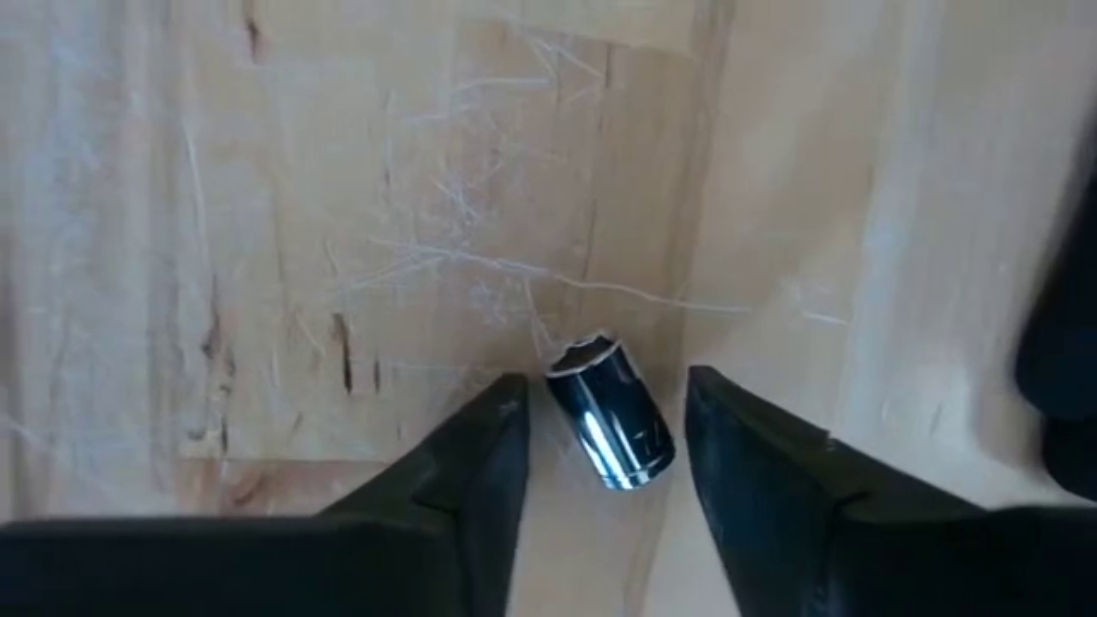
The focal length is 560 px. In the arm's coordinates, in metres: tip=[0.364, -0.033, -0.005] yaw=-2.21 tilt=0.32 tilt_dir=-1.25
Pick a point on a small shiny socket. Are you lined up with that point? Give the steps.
Small shiny socket: at (611, 413)
Spot straight below the gripper: (600, 403)
Error right in the picture: about -0.001 m
Error up in the picture: about 0.001 m
Picture right, in the arm's axes = (cos(yaw), sin(yaw)) = (cos(-2.21), sin(-2.21)) = (-0.597, -0.803)
Picture up, in the arm's axes = (-sin(yaw), cos(yaw)) = (0.803, -0.597)
Move = error right * picture right + error up * picture up = -0.001 * (-0.597, -0.803) + 0.001 * (0.803, -0.597) = (0.001, 0.000) m
New position = tip + move = (0.364, -0.033) + (0.001, 0.000) = (0.365, -0.033) m
Distance to move = sqrt(0.001^2 + 0.000^2) = 0.001 m
Lined up (within 0.02 m)? 0.001 < 0.02, so yes
